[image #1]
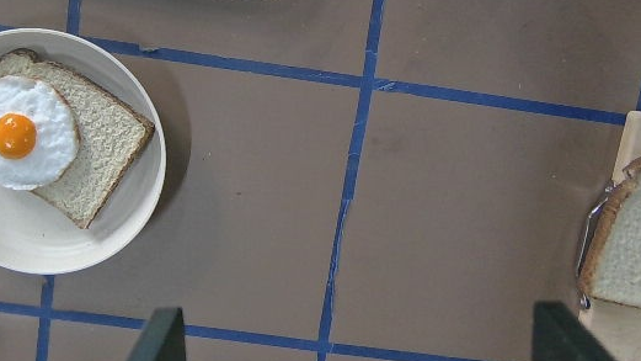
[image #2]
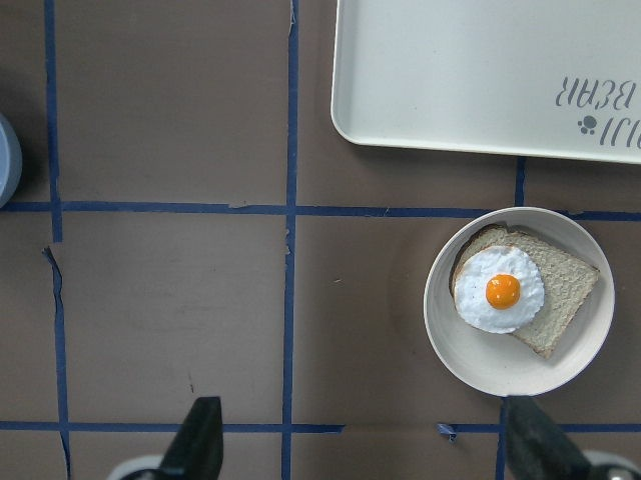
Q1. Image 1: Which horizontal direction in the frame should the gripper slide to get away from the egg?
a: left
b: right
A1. b

